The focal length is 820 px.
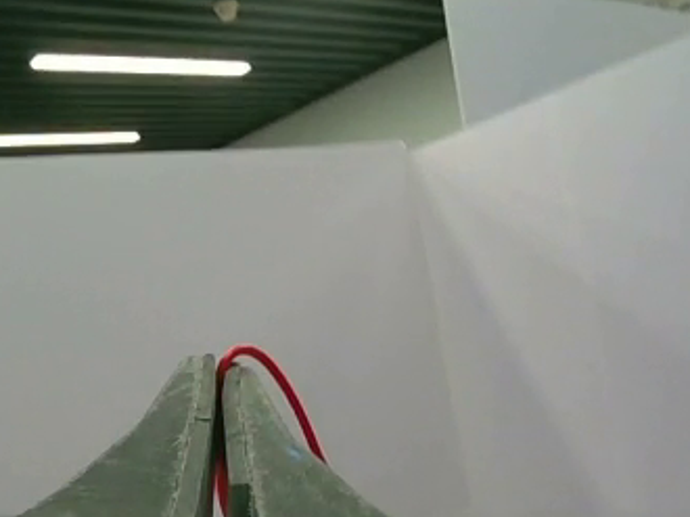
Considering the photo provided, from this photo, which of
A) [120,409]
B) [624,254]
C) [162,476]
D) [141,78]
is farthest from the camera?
[141,78]

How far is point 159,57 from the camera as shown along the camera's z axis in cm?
340.6

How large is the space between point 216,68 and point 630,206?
3.104 metres

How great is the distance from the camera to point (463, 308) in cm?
100.7

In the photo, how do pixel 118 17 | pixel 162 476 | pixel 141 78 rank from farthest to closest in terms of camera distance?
pixel 141 78, pixel 118 17, pixel 162 476

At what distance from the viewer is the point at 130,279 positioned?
0.780m

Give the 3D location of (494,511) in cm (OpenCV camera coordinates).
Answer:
(17.5, 30.1, 100.0)

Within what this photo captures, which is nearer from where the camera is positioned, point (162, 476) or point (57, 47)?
point (162, 476)

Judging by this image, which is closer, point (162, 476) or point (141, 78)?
point (162, 476)

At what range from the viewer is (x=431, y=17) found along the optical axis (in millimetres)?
3836

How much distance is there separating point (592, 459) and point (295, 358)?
321 millimetres

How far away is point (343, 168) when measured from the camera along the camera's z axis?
3.326ft

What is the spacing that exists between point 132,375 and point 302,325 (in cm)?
22.1

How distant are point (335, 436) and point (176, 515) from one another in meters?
0.857

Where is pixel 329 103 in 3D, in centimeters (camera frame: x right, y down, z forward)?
(-9.4, -80.9, 436.2)

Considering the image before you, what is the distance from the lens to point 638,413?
0.825m

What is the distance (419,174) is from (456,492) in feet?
1.294

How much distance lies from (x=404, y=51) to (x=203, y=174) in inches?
133.50

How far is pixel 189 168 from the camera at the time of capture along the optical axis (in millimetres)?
860

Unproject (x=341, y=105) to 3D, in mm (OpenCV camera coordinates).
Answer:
(-28, -788, 4316)

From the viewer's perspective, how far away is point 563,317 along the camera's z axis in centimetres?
88.5

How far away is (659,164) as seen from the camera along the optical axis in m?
0.776

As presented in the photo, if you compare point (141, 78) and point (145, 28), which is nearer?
point (145, 28)
